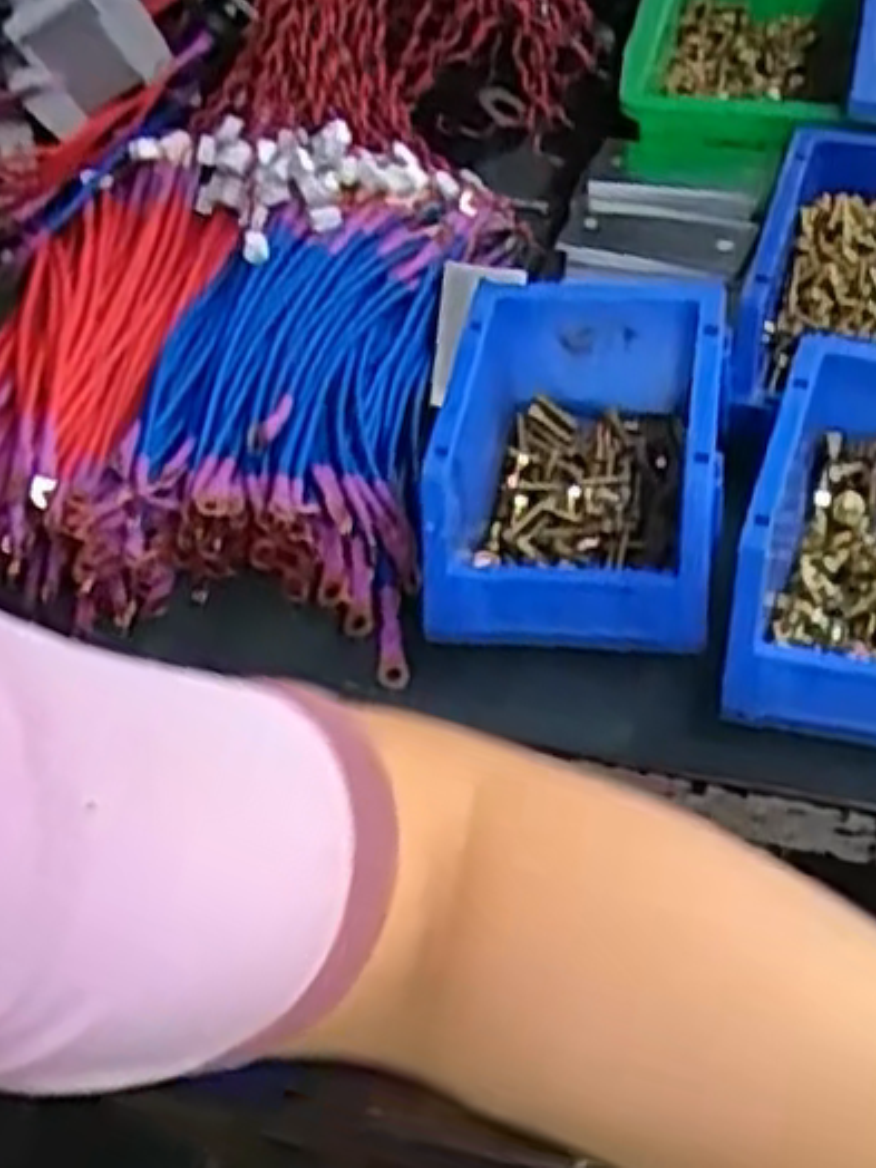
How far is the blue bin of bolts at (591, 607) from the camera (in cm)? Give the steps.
Edges: (572, 279), (572, 647)
Real span ≈ 14.6 cm
Span in pixels = 647 - 279 = 368 px
Focal length ≈ 1470 px
Depth = focal length * real span / span in pixels = 1470 * 14.6 / 368 = 58.3 cm
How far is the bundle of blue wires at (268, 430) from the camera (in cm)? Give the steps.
Edges: (424, 237), (385, 686)
Real span ≈ 19.6 cm
Span in pixels = sqrt((424 - 385)^2 + (686 - 237)^2) = 451 px
Depth = focal length * real span / span in pixels = 1470 * 19.6 / 451 = 63.9 cm
